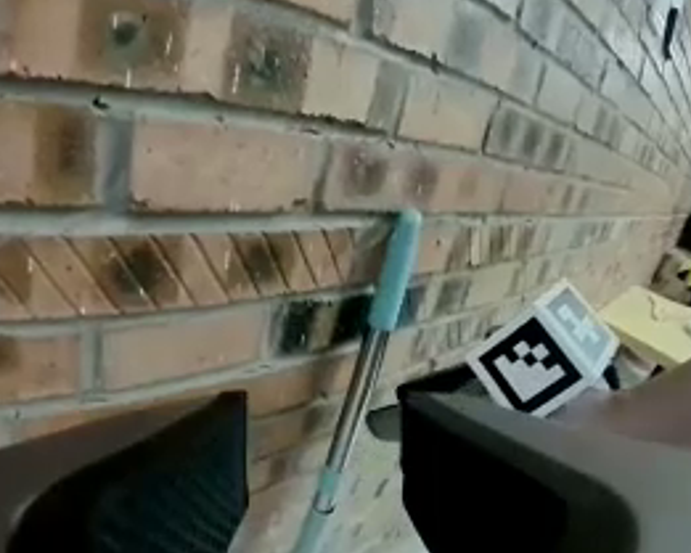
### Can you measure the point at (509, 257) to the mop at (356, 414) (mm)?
283 mm

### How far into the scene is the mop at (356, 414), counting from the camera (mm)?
359 mm

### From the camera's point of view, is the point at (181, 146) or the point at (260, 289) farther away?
the point at (260, 289)

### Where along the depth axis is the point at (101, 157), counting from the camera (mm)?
164 mm

